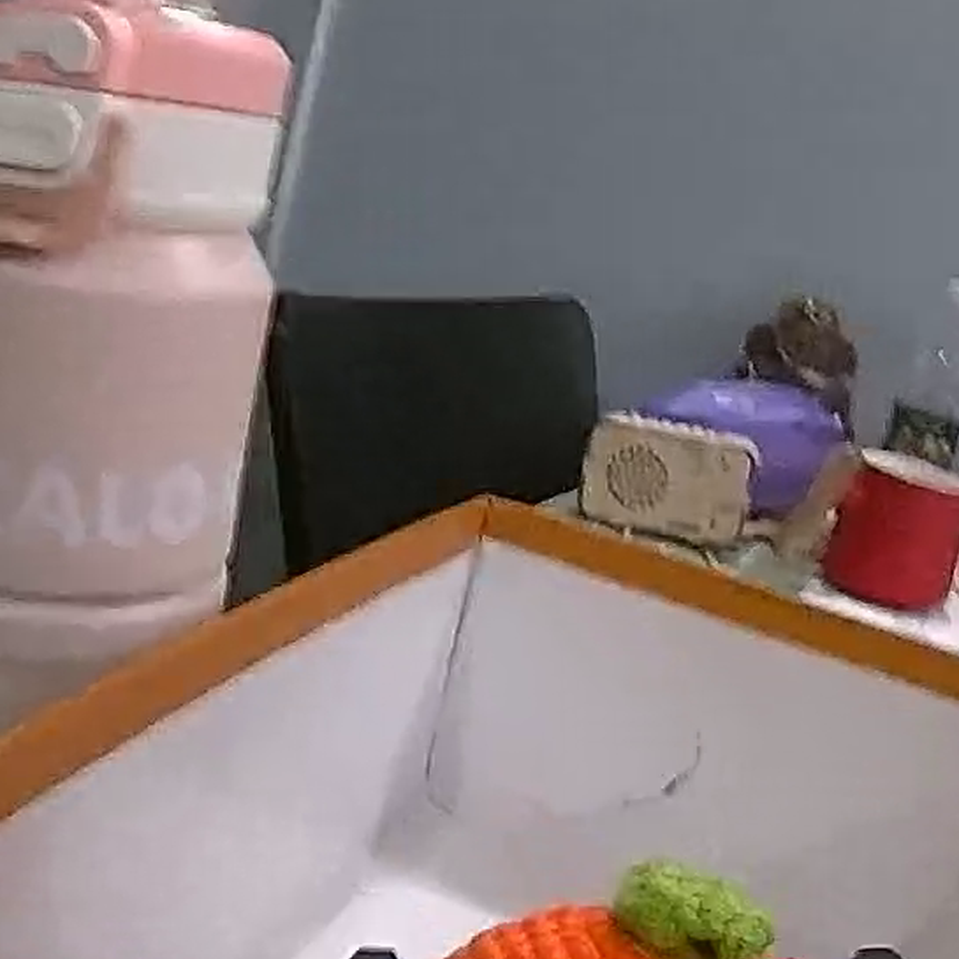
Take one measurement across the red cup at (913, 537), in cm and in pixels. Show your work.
Physical size ≈ 8.3 cm
Endpoints: (838, 511), (957, 552)
Size in the image = √((957 - 838)² + (552 - 511)²) = 126 px
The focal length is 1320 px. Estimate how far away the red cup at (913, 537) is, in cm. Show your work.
Distance from the camera = focal length · physical size / size in the image = 1320 · 8.3 / 126 = 87.0 cm
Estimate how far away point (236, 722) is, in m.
0.275
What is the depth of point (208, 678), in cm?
25.5
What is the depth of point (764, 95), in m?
1.055
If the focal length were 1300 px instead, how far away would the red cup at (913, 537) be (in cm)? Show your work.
Distance from the camera = focal length · physical size / size in the image = 1300 · 8.3 / 126 = 85.6 cm
